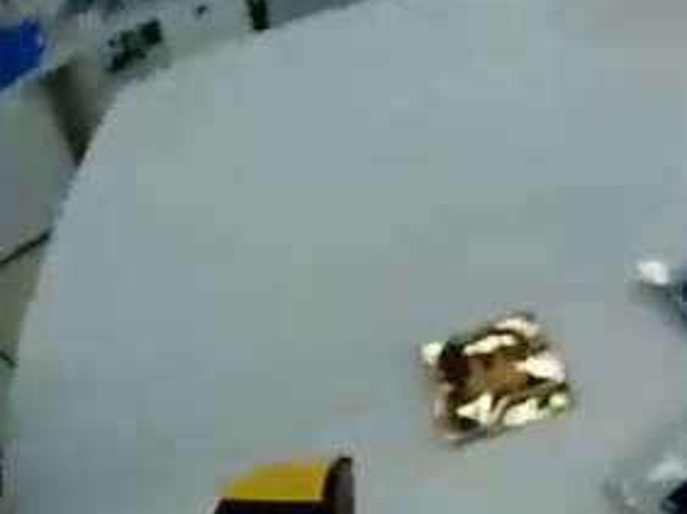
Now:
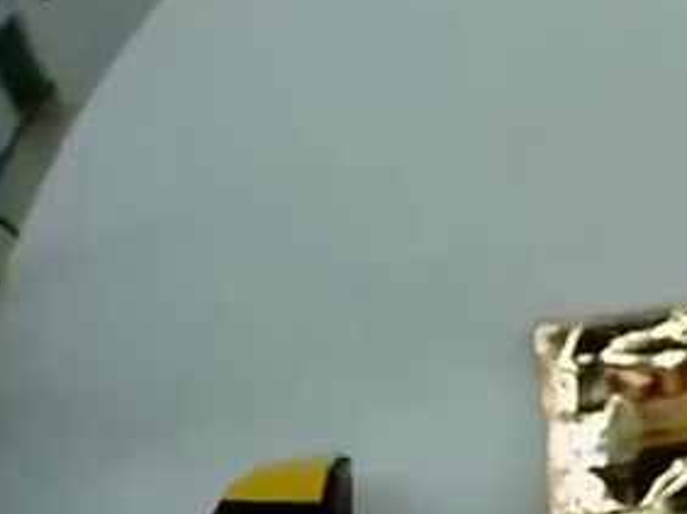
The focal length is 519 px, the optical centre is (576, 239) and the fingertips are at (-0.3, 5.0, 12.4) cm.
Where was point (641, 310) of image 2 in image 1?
[478, 327]
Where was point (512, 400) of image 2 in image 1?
[412, 387]
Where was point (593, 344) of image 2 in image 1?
[454, 349]
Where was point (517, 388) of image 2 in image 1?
[408, 384]
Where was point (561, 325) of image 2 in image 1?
[434, 343]
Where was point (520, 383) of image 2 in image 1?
[410, 381]
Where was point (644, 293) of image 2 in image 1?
[479, 318]
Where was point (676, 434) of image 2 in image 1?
[508, 386]
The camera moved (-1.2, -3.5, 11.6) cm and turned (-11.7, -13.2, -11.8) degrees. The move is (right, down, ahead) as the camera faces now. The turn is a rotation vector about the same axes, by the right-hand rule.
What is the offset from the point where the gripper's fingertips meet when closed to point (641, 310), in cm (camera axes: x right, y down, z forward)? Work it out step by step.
Same point in image 1: (478, 327)
Lens distortion: small
Corrected for the turn = (478, 327) rotated by (11.7, 13.2, 11.8) degrees = (594, 211)
Disparity in y = 211 - 310 = -99 px
Pixels from centre = 211 - 239 = -28 px
Depth = (focal length * move down - pixels from centre * move ahead) / disparity = (519 * (-3.5) - (-28) * 11.6) / (-99) = (-1816.5 - (-324.8)) / (-99) = -1491.7 / (-99) = 15.1 cm
Right of the camera = (x - centre x) * depth / focal length = (641 - 576) * 15.1 / 519 = 1.9 cm
Down from the camera = (y - centre y) * depth / focal length = (310 - 239) * 15.1 / 519 = 2.1 cm
Offset = (right, down, depth) - fingertips = (1.9, 2.1, 15.1) - (-0.3, 5.0, 12.4) = (2.2, -2.9, 2.7) cm
Between the fingers? no
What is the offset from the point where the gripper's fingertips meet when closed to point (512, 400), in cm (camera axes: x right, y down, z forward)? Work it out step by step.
Same point in image 1: (412, 387)
Lens distortion: large, but it has little effect on this depth
Corrected for the turn = (412, 387) rotated by (11.7, 13.2, 11.8) degrees = (525, 252)
Disparity in y = 252 - 400 = -148 px
Pixels from centre = 252 - 239 = 13 px
Depth = (focal length * move down - pixels from centre * move ahead) / disparity = (519 * (-3.5) - 13 * 11.6) / (-148) = (-1816.5 - 150.8) / (-148) = -1967.3 / (-148) = 13.3 cm
Right of the camera ~ -1.7 cm
Down from the camera ~ 4.3 cm
Offset = (right, down, depth) - fingertips = (-1.7, 4.3, 13.3) - (-0.3, 5.0, 12.4) = (-1.4, -0.7, 0.9) cm
Between the fingers? maybe
